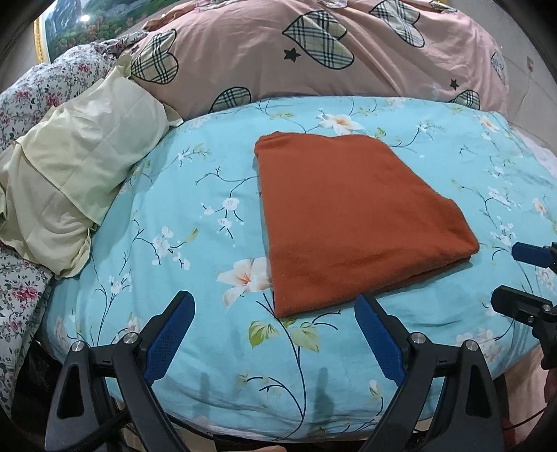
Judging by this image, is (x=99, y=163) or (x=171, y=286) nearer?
(x=171, y=286)

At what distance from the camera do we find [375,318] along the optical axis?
88 mm

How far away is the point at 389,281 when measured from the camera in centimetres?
18.5

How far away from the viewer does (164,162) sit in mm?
456

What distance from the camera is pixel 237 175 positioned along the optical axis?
0.374 metres

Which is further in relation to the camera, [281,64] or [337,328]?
[281,64]

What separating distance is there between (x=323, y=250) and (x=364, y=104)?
508 mm

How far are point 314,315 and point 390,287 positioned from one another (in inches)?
3.31

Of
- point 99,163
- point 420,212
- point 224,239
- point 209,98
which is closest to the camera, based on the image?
point 420,212

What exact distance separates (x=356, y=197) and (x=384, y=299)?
0.124 m

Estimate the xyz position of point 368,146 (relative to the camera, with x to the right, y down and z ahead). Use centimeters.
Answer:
(16.0, -15.2, 32.1)

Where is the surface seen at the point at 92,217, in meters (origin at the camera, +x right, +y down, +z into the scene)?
(-0.376, -0.036, 0.324)

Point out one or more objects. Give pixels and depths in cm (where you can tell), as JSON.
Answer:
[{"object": "pale yellow pillow", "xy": [69, 181]}, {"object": "rust-orange garment", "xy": [352, 215], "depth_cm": 22.9}, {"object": "turquoise floral bedspread", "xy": [181, 215], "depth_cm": 32.8}]

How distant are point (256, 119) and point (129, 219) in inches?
15.04

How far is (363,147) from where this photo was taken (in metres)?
0.323

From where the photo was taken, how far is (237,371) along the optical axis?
0.548 feet

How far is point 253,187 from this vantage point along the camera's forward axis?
34.3 cm

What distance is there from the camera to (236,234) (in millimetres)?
281
